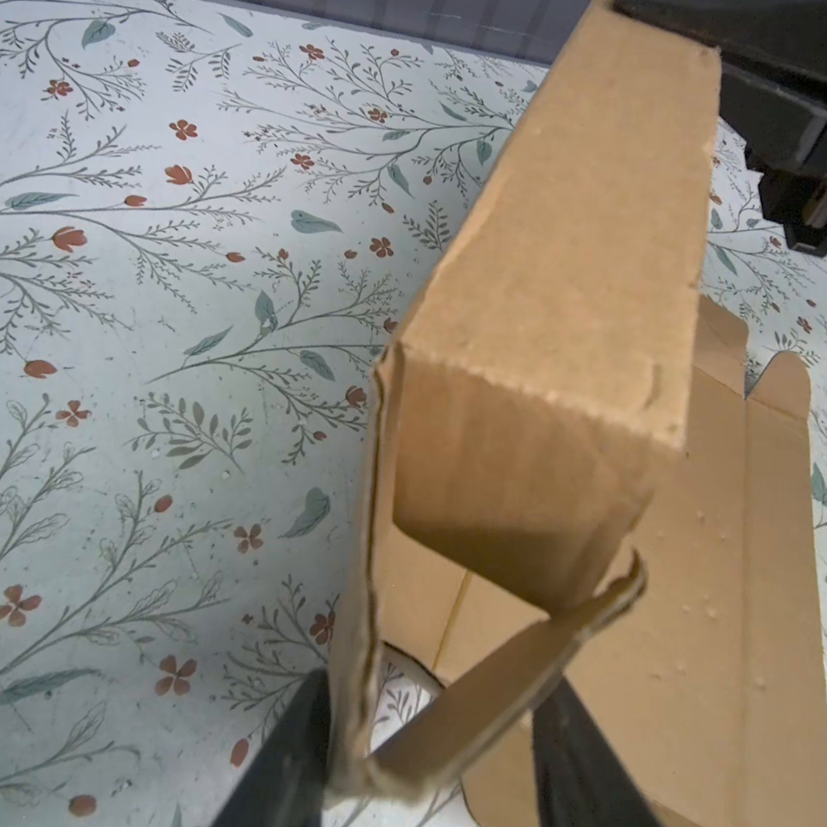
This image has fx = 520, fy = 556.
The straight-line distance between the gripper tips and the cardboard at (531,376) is 58 mm.
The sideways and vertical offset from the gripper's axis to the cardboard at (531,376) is 17 mm to the right and 54 mm up.
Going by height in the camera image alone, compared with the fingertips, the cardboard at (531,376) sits higher.
